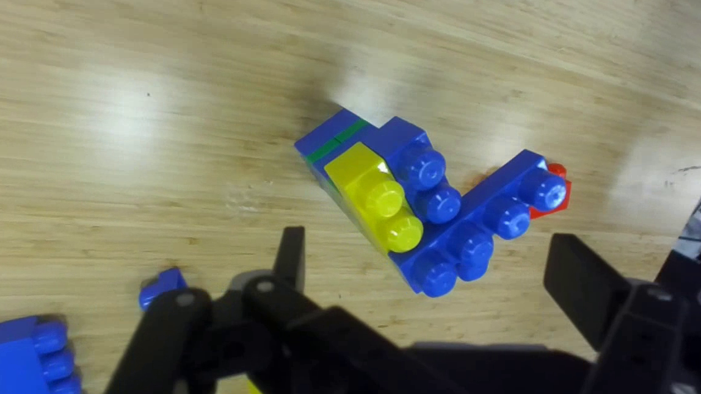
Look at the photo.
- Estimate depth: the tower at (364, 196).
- The tower at (364, 196) sits about 272mm away.
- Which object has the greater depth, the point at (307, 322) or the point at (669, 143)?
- The point at (669, 143) is farther.
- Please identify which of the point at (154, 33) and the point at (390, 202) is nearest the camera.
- Closer: the point at (390, 202)
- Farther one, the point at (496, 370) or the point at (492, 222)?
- The farther one is the point at (492, 222).
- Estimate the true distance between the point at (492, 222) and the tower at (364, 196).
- The distance is about 92mm.
